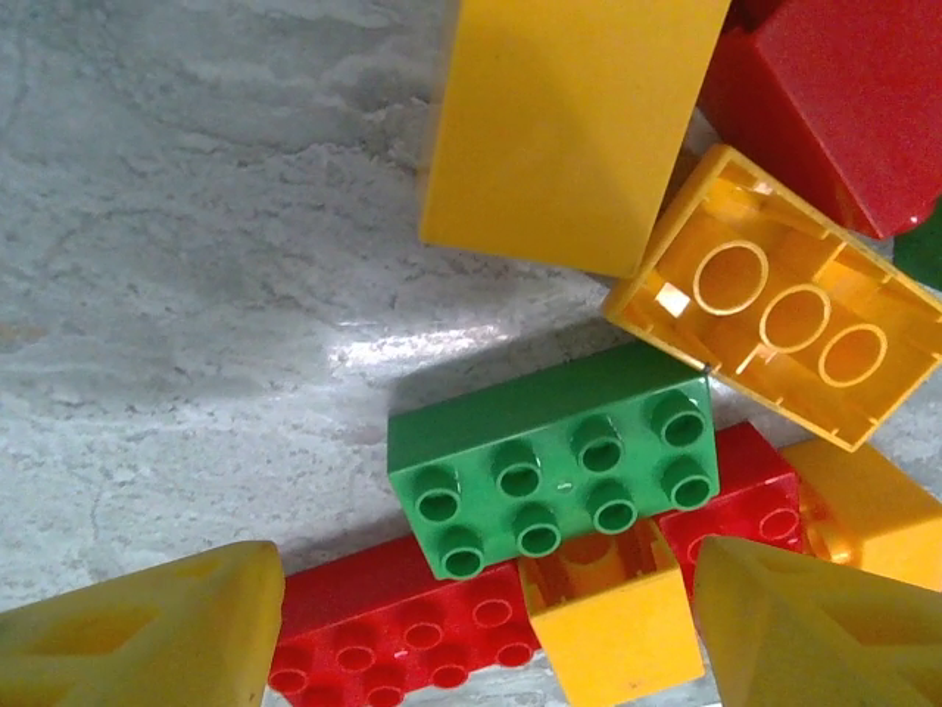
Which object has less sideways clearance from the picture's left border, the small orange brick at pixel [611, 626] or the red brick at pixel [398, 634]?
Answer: the red brick
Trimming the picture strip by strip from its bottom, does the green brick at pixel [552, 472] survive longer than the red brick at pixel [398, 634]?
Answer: yes
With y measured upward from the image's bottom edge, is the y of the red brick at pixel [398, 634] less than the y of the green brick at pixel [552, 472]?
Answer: yes
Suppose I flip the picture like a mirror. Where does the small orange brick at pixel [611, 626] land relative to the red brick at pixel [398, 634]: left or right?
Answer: left
